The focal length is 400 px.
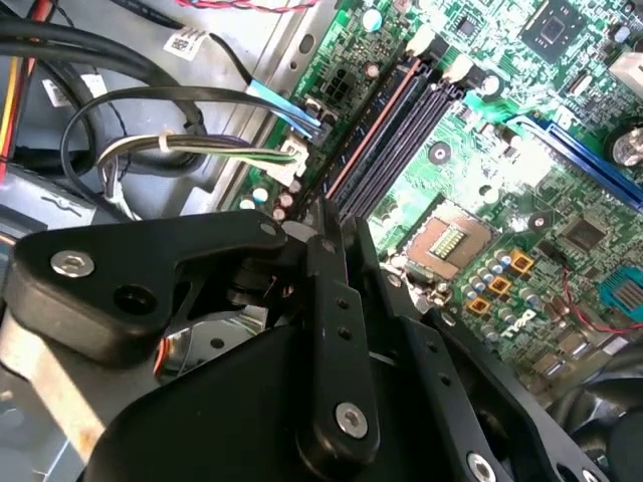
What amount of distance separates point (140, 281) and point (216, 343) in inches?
8.84

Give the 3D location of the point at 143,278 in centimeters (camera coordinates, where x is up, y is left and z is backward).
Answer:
(-0.7, 3.2, -7.2)

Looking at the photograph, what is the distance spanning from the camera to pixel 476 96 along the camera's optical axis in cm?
19.4

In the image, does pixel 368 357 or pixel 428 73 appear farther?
pixel 428 73

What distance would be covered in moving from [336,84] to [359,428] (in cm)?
15.5

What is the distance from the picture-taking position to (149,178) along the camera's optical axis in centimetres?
22.4

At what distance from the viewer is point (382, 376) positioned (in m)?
0.08

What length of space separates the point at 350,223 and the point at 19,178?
0.455ft

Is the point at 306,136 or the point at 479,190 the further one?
the point at 479,190

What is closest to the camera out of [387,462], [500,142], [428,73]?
[387,462]

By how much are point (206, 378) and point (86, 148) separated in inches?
7.00

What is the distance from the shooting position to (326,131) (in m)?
0.18

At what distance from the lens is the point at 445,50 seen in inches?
6.55

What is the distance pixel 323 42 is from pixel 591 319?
8.97 inches

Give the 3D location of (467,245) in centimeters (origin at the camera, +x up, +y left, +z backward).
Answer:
(-0.3, -8.6, -23.3)

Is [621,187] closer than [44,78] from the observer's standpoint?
No

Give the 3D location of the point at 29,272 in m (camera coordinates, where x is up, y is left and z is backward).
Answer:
(-0.005, 0.045, -0.061)

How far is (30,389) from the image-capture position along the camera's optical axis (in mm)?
75

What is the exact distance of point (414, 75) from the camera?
0.588 feet

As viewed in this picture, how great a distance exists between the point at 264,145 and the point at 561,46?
149mm

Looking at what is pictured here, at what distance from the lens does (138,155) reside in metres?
0.21

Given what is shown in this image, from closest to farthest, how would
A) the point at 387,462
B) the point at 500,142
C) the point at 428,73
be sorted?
1. the point at 387,462
2. the point at 428,73
3. the point at 500,142

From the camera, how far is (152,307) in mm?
69
